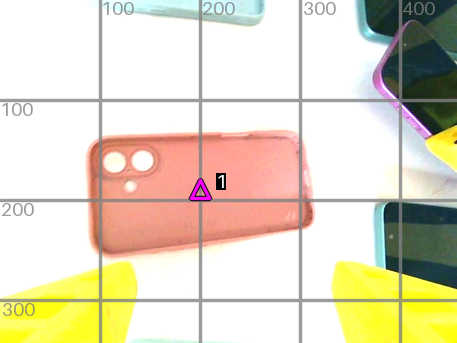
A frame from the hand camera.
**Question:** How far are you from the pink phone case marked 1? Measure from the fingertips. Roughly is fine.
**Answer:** Straight-line range from the fingertips to the pink phone case marked 1: 10 cm.

